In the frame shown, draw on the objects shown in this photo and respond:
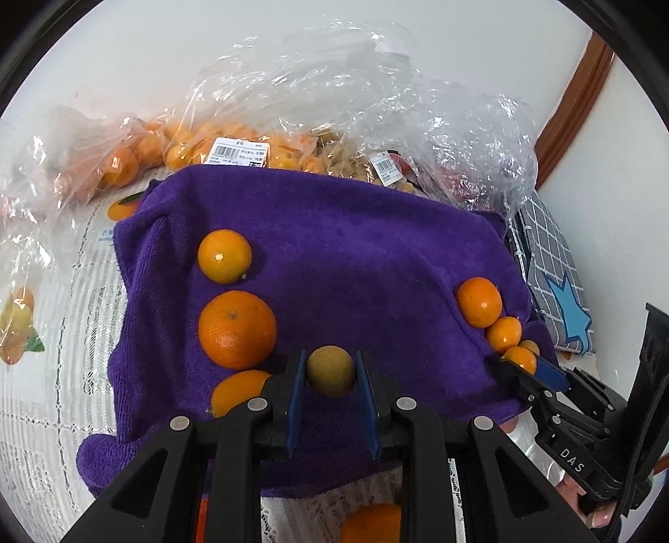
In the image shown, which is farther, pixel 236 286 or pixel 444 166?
pixel 444 166

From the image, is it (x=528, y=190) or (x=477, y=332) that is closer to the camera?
(x=477, y=332)

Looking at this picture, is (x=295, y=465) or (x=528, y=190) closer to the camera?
(x=295, y=465)

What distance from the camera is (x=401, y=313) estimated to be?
18.6cm

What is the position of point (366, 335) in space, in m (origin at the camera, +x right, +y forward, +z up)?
(0.024, 0.167, -0.030)

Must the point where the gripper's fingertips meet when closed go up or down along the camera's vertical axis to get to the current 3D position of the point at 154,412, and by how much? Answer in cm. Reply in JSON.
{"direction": "down", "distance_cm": 2.2}

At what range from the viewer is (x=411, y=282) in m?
0.21

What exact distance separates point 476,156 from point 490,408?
0.29 metres

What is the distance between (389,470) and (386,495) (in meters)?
0.02

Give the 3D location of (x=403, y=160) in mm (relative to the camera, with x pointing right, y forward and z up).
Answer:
(85, 262, 149)

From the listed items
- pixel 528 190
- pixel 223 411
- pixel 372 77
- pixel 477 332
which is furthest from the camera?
pixel 528 190

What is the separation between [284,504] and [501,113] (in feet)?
1.23

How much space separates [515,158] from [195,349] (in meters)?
0.39

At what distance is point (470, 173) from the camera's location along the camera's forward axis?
0.905 feet

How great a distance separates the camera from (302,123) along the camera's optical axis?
0.774 ft

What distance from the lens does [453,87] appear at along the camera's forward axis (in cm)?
20.1

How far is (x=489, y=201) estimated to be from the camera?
0.28 m

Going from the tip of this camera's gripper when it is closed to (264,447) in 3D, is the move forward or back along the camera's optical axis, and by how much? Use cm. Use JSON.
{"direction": "back", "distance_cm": 6.8}

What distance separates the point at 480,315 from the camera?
179 millimetres

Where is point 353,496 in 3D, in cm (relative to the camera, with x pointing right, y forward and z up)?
(1.3, 11.0, -11.8)

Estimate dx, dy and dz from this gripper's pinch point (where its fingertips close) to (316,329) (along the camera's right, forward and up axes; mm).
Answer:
(-8, 28, 10)

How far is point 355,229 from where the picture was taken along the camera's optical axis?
223 mm

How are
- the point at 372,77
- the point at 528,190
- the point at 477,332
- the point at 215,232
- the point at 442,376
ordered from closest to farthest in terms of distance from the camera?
the point at 215,232, the point at 442,376, the point at 477,332, the point at 372,77, the point at 528,190

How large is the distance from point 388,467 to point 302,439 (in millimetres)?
55

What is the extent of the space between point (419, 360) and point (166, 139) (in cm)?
31.2

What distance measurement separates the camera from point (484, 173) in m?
0.27

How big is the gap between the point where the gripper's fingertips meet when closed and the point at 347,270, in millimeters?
82
